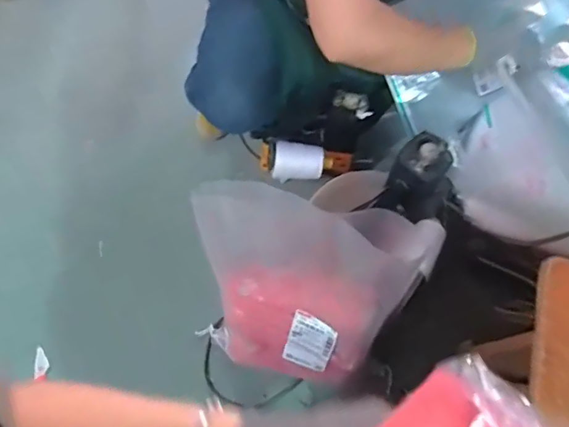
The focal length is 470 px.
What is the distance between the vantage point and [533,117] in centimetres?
74.1

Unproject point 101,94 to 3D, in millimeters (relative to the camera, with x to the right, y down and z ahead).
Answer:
(-451, -293, 1170)

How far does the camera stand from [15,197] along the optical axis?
1.169 meters

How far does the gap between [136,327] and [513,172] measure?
3.567 ft

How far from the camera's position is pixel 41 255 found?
124.1 cm

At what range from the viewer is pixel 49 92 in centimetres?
120.4

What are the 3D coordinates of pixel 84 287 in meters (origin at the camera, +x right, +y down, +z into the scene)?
(-0.556, 0.207, 1.322)

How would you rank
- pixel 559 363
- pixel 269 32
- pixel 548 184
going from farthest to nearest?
pixel 269 32, pixel 548 184, pixel 559 363

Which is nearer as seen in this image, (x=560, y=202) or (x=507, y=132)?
(x=560, y=202)

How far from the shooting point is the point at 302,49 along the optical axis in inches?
31.77

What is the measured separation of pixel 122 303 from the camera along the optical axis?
4.455 ft

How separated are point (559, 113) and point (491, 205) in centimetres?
17.2

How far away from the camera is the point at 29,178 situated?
1174 mm

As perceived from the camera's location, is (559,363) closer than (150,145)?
Yes

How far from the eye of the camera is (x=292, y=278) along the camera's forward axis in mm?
709

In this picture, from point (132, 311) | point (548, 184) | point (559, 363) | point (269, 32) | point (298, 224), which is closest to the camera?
point (559, 363)

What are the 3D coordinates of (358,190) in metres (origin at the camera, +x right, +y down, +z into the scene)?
(0.145, -0.046, 0.936)

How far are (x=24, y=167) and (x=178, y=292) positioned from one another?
1.737ft

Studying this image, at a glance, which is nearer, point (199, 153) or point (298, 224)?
point (298, 224)

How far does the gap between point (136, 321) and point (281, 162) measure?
2.481ft

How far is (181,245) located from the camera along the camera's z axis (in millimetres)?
1378

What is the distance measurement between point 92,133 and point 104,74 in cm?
14.9

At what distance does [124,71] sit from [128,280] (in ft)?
1.887
